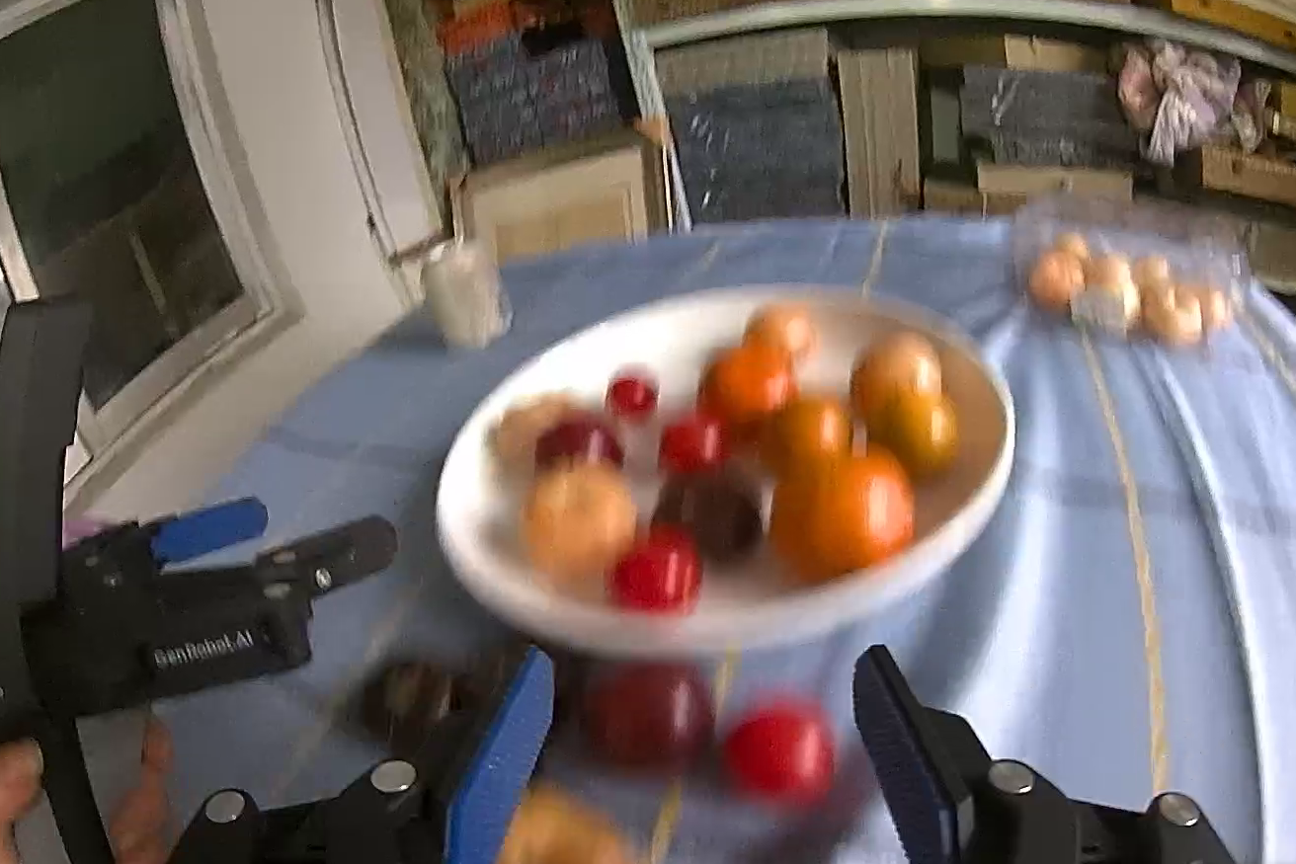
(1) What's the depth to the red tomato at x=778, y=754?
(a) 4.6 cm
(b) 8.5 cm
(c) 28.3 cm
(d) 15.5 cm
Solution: d
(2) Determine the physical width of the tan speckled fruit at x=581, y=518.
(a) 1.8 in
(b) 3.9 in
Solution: a
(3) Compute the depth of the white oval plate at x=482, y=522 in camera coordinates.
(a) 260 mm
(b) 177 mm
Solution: a
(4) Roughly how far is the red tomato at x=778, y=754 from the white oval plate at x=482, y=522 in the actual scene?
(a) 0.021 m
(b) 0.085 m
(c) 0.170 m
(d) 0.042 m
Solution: c
